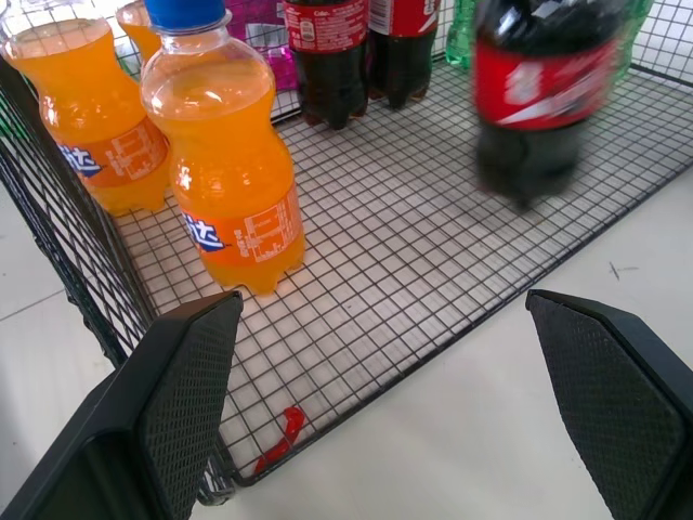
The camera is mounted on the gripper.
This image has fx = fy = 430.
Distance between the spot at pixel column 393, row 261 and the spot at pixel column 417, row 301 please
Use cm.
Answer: Roughly 3 centimeters in a straight line.
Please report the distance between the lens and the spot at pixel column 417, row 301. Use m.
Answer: Somewhere near 0.25 meters.
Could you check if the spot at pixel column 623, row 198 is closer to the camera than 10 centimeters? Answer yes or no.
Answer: No.
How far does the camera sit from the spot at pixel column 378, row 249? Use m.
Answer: 0.28 meters or so.
